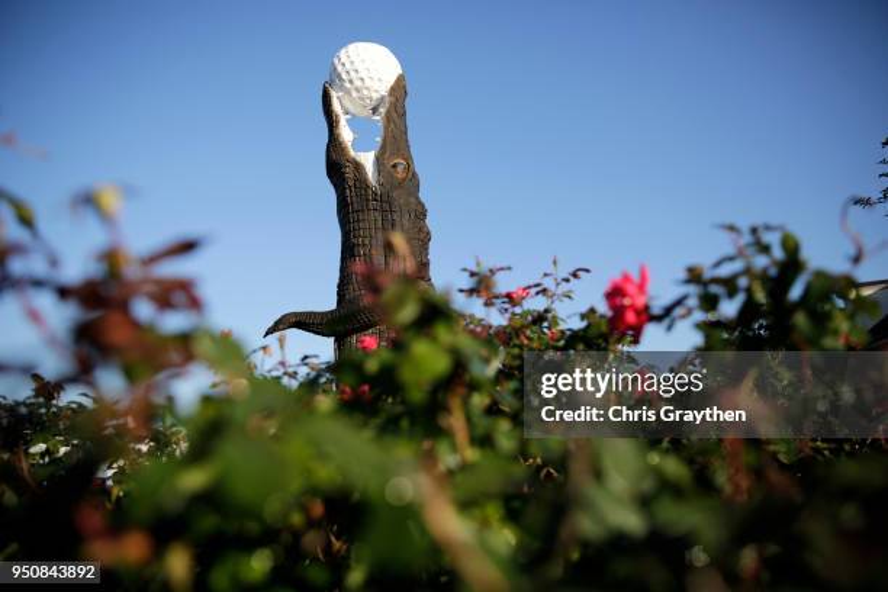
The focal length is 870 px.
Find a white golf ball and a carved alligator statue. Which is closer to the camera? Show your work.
White golf ball: at (363, 77), depth ≈ 328.6 cm
Carved alligator statue: at (367, 219), depth ≈ 292.0 cm
Compare the depths: 292.0 < 328.6
Closer: carved alligator statue
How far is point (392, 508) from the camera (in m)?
1.05
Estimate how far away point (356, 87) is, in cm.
326.3
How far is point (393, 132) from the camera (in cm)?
305.9
